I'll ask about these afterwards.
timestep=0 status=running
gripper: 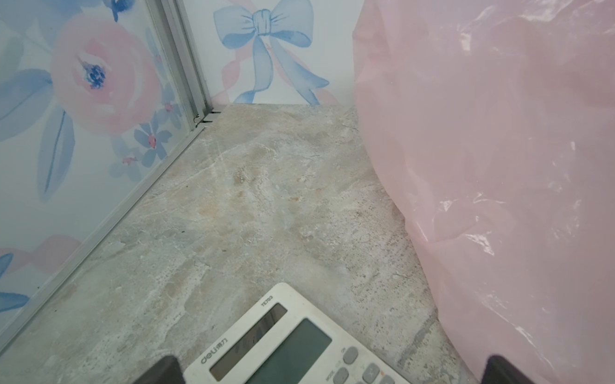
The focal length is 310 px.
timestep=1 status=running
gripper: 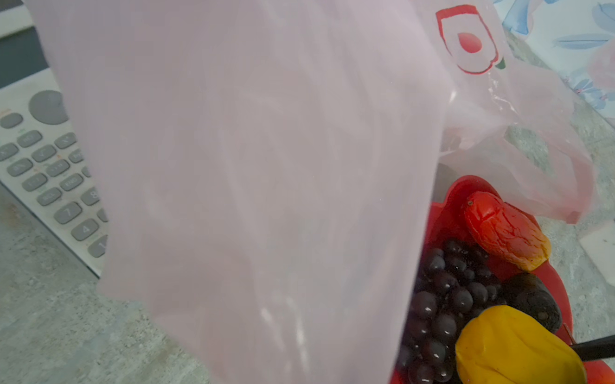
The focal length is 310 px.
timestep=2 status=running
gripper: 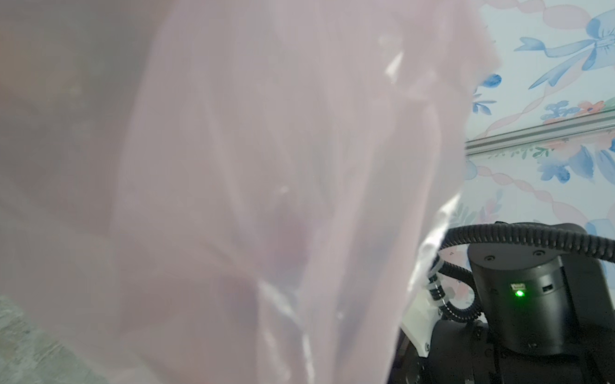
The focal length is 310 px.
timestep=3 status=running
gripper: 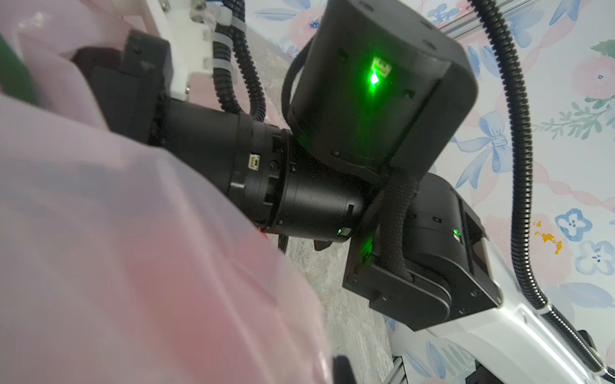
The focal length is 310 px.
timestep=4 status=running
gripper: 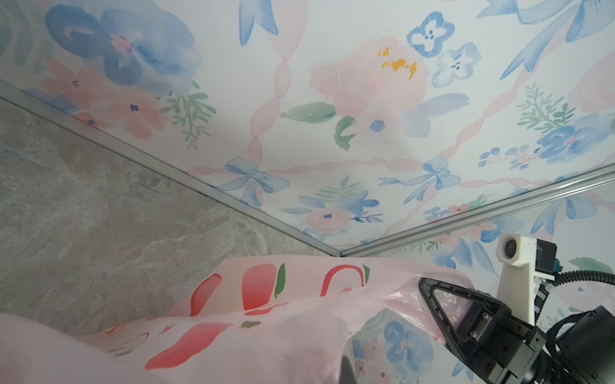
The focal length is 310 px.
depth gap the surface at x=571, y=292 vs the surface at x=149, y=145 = 0.130 m
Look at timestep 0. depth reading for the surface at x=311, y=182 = 0.316 m
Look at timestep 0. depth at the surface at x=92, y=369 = 0.201 m
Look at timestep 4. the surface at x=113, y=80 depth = 0.431 m
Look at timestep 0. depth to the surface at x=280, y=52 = 0.456 m
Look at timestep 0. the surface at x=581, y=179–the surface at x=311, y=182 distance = 0.216 m
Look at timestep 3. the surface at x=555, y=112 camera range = 0.648 m
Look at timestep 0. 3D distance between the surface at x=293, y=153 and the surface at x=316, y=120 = 0.078 m
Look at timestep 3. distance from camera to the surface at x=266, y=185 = 0.148 m
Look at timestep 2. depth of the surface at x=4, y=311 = 0.179 m
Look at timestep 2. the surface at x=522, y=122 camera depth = 0.738 m
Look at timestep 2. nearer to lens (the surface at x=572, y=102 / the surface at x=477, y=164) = The surface at x=572, y=102
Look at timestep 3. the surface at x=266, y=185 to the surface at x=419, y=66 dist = 0.082 m
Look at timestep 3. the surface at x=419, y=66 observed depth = 0.103 m
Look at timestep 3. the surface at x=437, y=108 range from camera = 0.116 m
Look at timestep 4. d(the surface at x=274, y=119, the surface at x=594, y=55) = 0.510 m
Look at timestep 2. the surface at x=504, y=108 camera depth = 0.700 m
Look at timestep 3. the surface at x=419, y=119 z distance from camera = 0.121 m
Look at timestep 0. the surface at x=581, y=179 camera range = 0.151 m
